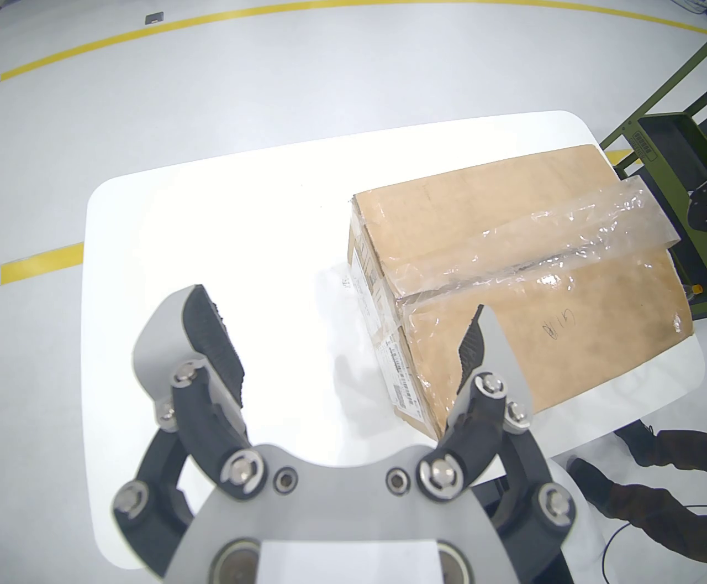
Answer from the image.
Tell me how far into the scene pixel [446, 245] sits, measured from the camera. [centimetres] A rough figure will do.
Looks like 25cm.
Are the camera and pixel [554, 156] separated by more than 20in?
no
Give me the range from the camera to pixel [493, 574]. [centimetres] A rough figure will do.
That's 4cm.
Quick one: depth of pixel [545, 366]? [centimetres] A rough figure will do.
Its depth is about 22cm.
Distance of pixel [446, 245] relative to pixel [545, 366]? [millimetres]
Approximately 138mm.
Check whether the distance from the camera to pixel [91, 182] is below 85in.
yes
